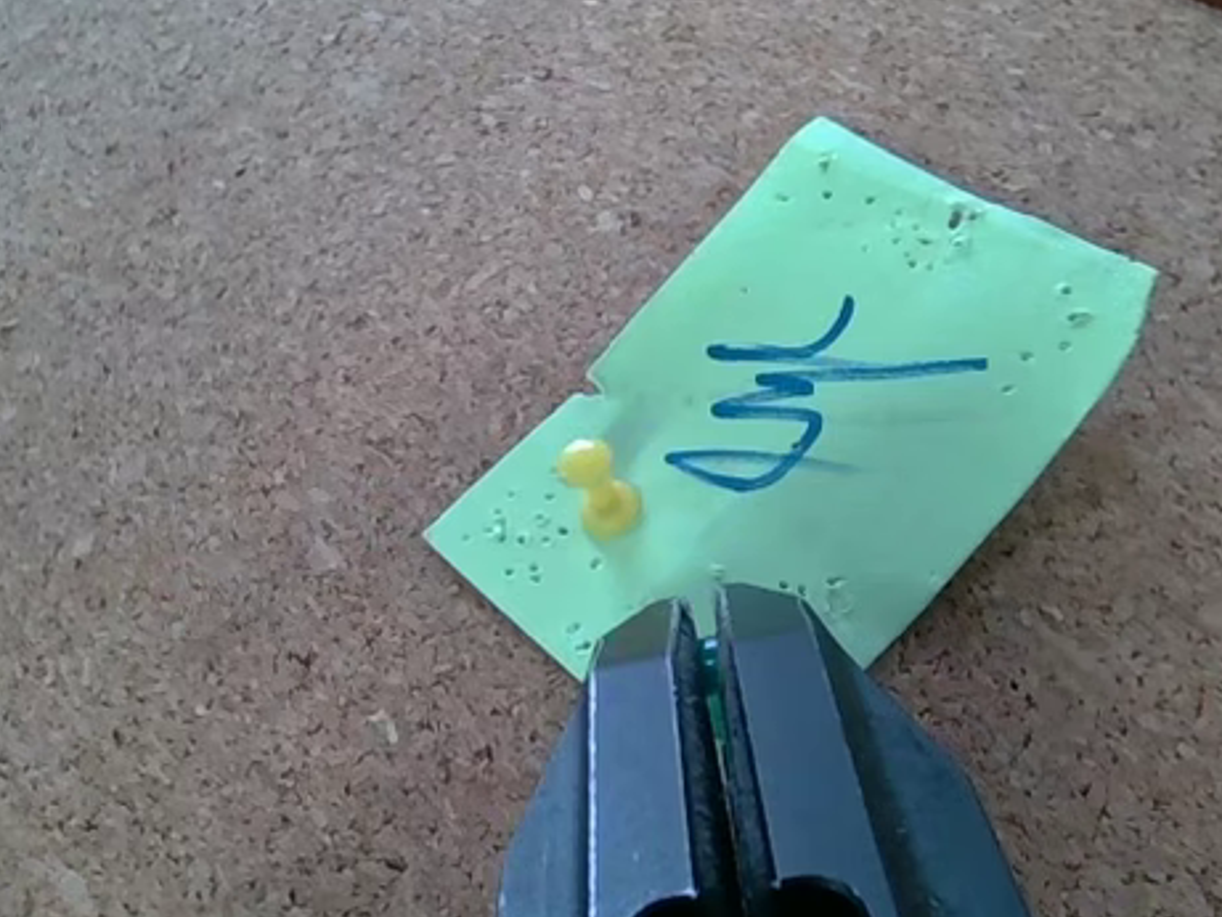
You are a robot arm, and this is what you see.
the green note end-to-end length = 0.078m.
